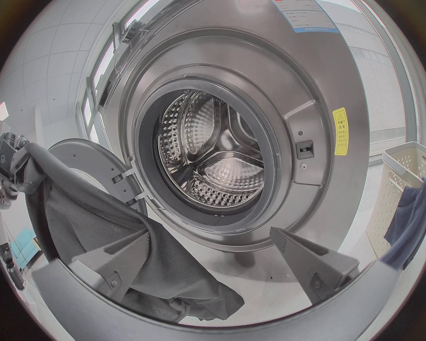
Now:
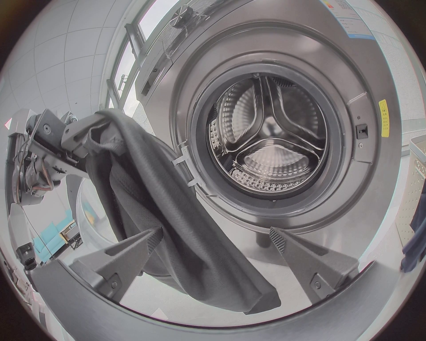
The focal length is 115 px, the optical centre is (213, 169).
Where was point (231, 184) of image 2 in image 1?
[180, 197]
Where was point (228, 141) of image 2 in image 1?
[189, 152]
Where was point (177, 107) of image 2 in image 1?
[126, 121]
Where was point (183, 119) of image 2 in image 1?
[129, 133]
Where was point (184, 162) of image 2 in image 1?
[133, 174]
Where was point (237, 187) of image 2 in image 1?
[185, 200]
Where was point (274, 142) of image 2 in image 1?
[232, 155]
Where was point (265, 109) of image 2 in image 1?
[222, 122]
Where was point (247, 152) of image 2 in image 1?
[207, 164]
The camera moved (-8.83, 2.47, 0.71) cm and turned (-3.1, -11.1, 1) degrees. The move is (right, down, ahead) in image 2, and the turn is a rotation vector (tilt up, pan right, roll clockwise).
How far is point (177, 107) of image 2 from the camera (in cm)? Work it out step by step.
In image 1: (126, 121)
Lens distortion: too large to triangulate
Estimated depth ≈ 26.5 cm
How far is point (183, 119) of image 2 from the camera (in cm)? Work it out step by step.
In image 1: (129, 133)
Lens distortion: too large to triangulate
Estimated depth ≈ 27.7 cm
